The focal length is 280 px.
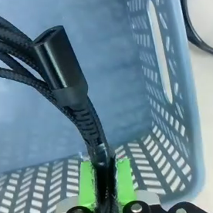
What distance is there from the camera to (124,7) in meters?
0.277

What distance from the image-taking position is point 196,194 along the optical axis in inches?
7.97

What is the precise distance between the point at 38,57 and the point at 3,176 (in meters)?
0.246

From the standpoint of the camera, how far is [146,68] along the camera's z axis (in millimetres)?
274

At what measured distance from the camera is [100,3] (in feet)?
0.902

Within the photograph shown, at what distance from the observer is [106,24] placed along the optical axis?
0.282 metres

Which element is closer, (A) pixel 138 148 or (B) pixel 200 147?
(B) pixel 200 147

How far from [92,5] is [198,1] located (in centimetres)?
11.8

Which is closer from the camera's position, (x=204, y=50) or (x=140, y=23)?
(x=140, y=23)

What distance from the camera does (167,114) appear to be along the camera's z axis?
24.3 cm

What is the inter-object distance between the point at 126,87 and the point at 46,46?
20.3cm

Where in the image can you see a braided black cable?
[67,78]

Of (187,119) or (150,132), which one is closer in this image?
(187,119)

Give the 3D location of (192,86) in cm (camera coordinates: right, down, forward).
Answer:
(5.7, -1.3, 17.9)

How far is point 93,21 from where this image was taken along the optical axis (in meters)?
0.280

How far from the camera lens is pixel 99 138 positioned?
0.131m

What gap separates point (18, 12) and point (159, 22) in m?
0.156

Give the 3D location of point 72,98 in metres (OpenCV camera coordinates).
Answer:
(-0.014, -0.003, 0.115)
